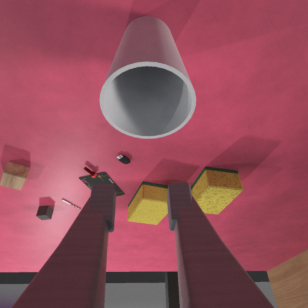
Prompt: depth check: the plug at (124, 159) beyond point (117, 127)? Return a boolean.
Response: true

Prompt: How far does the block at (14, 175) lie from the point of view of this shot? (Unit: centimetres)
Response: 37.1 centimetres

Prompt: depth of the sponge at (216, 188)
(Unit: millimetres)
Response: 380 millimetres

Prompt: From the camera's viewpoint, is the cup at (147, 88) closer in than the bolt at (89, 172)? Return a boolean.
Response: true

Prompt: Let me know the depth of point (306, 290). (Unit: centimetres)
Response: 78.2 centimetres

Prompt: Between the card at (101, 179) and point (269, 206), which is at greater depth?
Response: point (269, 206)

